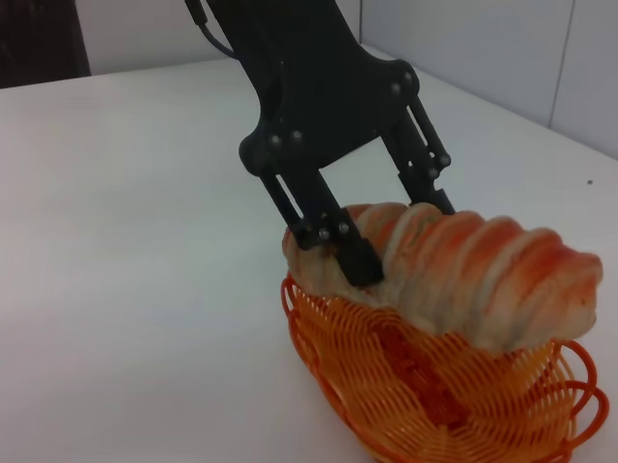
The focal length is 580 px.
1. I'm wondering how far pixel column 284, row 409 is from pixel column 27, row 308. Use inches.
7.2 in
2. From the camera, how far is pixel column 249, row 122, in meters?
0.638 m
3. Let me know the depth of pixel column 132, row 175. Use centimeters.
52.8 cm
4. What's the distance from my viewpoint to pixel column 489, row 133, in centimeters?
59.5 cm
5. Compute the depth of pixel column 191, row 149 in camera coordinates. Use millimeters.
576 mm
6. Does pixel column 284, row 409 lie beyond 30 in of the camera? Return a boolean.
false
